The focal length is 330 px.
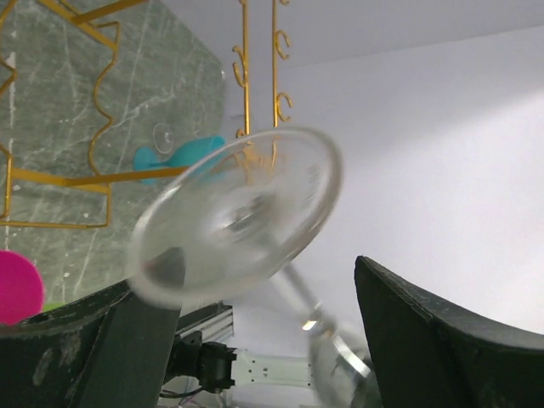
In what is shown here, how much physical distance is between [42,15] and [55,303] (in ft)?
1.345

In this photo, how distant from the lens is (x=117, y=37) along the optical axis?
1.911 feet

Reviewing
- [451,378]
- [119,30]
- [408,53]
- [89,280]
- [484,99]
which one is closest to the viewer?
[451,378]

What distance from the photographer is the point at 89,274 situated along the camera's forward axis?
20.77 inches

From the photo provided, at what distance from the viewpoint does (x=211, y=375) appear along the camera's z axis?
2.110 ft

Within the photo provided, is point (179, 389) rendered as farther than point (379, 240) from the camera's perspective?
No

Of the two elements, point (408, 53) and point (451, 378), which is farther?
point (408, 53)

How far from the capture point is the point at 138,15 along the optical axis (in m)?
0.661

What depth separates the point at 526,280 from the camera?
0.783 meters

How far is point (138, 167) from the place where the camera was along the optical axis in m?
0.641

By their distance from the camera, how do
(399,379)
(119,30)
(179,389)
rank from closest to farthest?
(399,379) → (119,30) → (179,389)

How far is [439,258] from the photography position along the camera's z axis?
2.755ft

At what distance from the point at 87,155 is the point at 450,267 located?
2.756ft

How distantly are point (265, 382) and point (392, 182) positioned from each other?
22.71 inches

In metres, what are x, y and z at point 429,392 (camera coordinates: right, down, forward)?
(0.040, 0.047, 0.083)

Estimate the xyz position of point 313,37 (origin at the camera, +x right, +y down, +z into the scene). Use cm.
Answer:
(10.8, -43.3, 85.1)

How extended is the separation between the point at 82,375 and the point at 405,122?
3.068 feet

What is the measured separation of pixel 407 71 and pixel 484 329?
3.121 feet

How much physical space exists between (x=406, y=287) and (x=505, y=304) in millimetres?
894

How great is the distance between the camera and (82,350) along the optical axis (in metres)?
0.068

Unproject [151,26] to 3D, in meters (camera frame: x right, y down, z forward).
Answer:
(-0.252, -0.380, 0.697)

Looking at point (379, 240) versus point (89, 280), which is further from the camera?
point (379, 240)

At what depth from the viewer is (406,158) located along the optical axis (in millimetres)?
871
